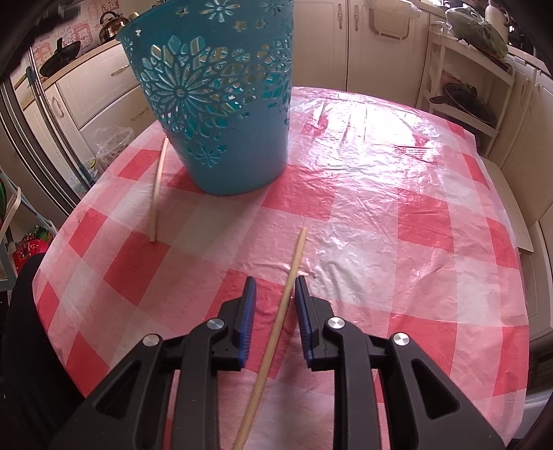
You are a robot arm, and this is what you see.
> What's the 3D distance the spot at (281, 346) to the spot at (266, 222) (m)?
Roughly 0.09 meters.
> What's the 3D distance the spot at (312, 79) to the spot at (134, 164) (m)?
Roughly 1.03 meters.
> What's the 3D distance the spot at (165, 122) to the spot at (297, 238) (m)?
Roughly 0.13 meters.
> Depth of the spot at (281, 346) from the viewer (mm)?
Somewhere near 109 millimeters.
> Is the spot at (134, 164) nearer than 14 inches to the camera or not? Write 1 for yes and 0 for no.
1
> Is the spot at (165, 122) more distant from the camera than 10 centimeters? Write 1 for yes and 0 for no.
1
